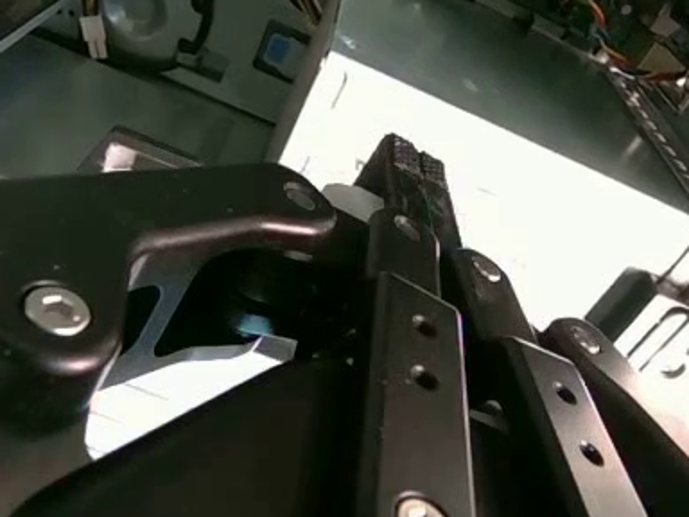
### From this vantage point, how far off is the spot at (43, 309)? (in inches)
2.9

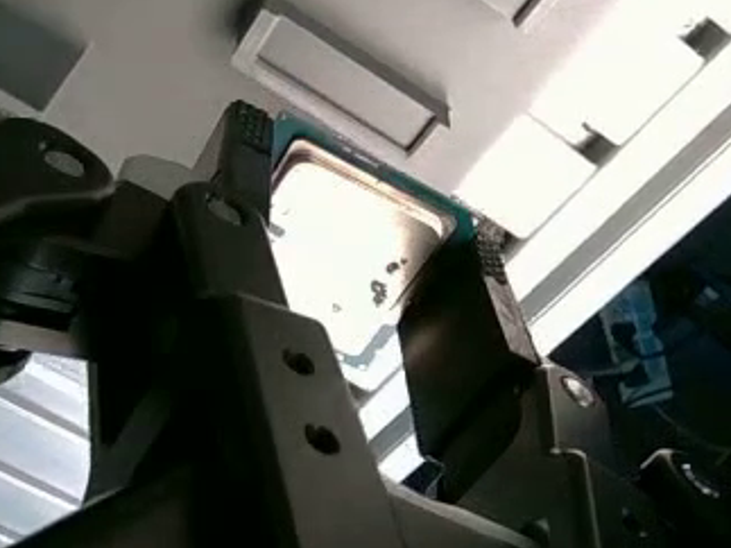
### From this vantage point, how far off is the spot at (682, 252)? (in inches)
49.0

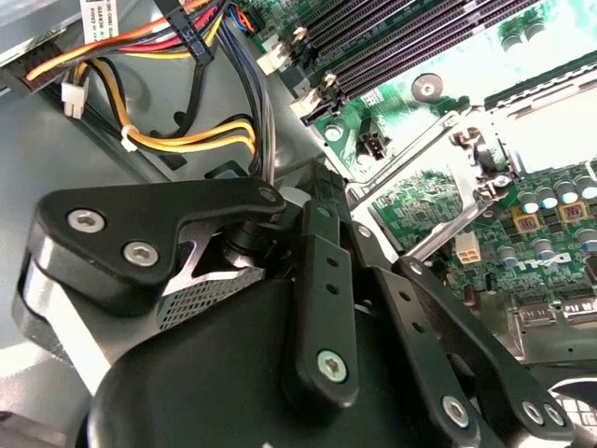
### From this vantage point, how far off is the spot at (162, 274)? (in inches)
2.8

